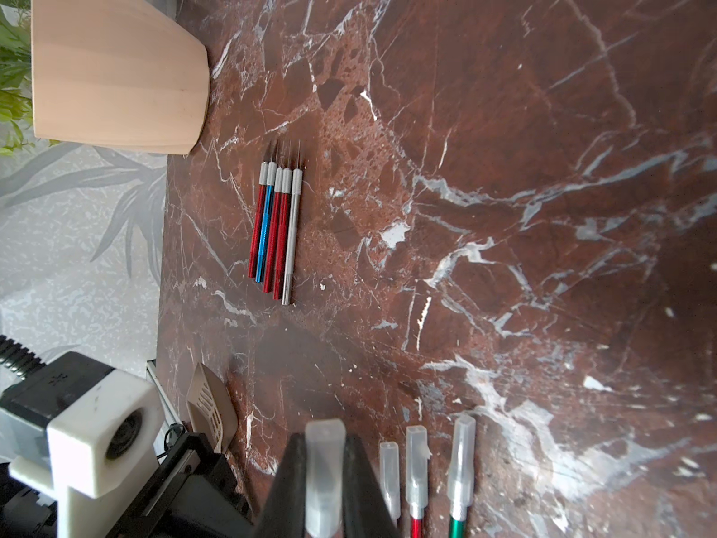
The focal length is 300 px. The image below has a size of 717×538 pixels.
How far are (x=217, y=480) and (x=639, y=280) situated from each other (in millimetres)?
230

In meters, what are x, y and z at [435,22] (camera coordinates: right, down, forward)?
(0.044, -0.136, 0.189)

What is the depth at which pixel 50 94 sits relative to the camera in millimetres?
283

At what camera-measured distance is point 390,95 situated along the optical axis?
209 mm

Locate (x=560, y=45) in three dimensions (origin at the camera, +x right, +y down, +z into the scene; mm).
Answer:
(89, -93, 150)

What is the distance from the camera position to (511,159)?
162mm

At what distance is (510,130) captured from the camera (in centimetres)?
16.2

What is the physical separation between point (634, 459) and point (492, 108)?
0.155m

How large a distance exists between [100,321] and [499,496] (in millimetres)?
721

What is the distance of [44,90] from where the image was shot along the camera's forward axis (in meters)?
0.278

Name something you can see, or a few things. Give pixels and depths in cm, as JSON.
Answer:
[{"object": "translucent protective cap", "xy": [324, 473], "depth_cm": 8.3}]

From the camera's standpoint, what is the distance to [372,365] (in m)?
0.217

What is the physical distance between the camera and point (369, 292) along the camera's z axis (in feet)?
0.718

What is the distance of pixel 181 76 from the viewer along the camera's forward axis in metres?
0.373

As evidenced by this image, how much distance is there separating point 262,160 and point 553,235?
0.881 ft

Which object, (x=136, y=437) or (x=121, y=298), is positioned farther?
(x=121, y=298)

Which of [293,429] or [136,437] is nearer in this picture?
[136,437]

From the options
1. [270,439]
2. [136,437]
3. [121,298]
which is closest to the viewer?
[136,437]
